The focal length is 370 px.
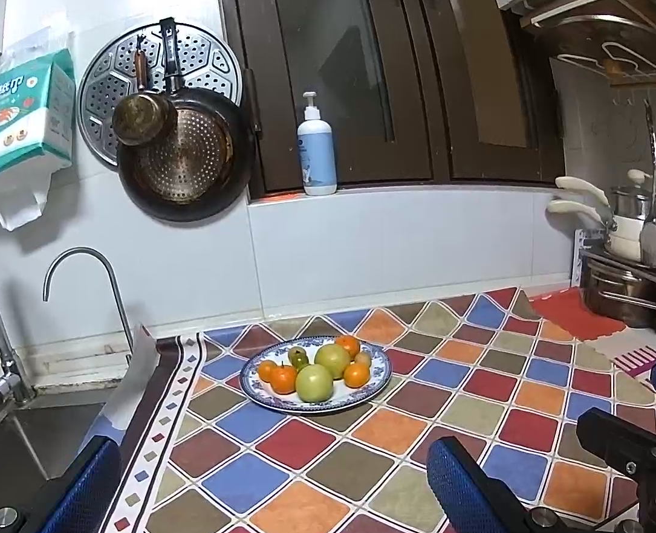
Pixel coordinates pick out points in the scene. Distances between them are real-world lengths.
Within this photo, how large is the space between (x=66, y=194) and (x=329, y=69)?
54.6 cm

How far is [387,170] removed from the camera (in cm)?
71.8

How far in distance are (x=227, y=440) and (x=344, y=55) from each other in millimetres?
707

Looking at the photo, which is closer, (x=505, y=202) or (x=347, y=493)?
(x=347, y=493)

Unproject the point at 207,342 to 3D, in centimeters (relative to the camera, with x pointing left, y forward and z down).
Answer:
(21.0, 61.5, 13.0)

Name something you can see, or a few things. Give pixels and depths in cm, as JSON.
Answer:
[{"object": "soap bottle", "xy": [317, 149], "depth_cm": 62.2}, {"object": "blue-rimmed plate", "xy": [371, 391], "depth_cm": 45.6}]

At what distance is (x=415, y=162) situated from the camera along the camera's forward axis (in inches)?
28.51

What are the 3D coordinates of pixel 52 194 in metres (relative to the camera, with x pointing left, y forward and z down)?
(0.488, 0.534, -0.156)

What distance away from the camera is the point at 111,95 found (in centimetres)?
51.7

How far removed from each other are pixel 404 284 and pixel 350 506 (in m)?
0.468

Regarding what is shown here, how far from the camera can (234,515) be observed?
0.274 m

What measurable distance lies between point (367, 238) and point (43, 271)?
615mm

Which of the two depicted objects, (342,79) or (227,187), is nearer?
(227,187)

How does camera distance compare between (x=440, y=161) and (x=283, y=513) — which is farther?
(x=440, y=161)

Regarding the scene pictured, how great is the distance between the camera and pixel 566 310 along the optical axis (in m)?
0.687

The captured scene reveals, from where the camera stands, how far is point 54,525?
0.158 feet

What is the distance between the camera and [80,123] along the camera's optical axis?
51.3 centimetres

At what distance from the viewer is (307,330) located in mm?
640
